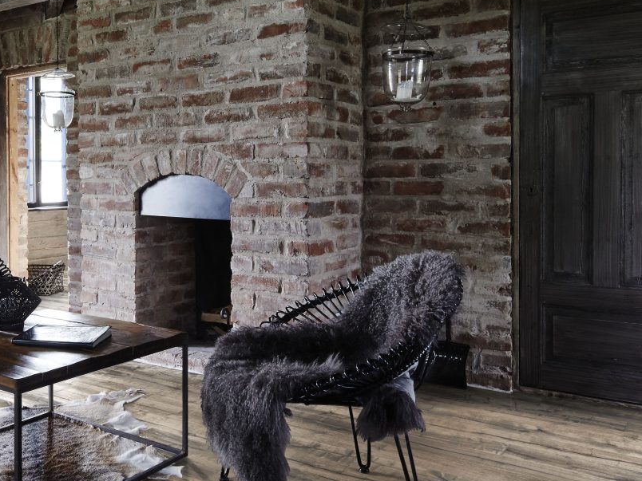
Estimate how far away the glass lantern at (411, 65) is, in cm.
356.6
